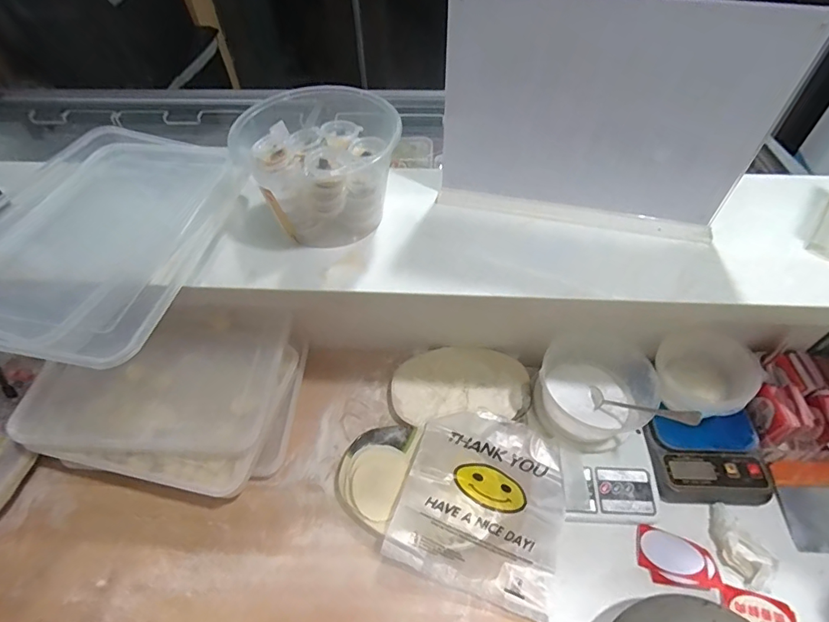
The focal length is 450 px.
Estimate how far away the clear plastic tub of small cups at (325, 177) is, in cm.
49.1
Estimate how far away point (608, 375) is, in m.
0.56
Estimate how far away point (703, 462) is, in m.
0.59
